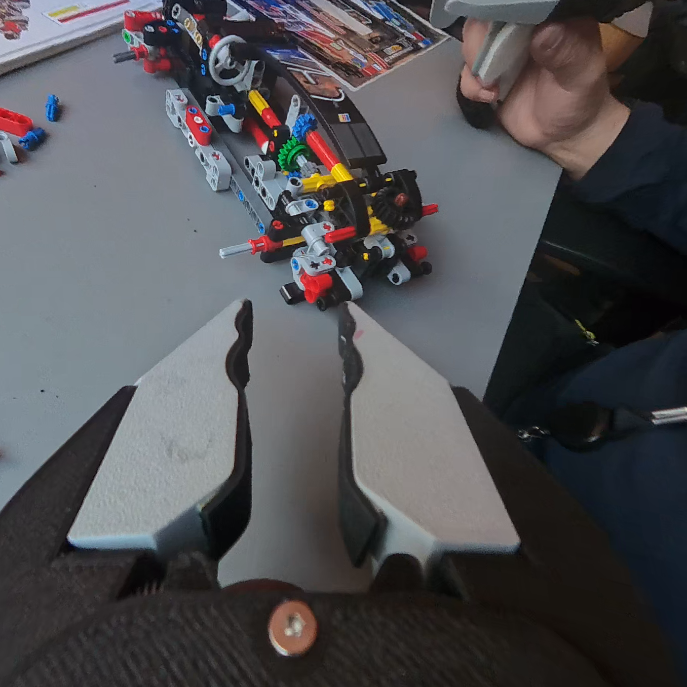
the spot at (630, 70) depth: 0.789m
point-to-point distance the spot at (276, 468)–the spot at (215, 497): 0.099m
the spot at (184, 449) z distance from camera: 0.075m
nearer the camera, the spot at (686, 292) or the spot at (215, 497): the spot at (215, 497)
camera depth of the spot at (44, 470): 0.068m
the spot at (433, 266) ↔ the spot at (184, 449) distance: 0.211m
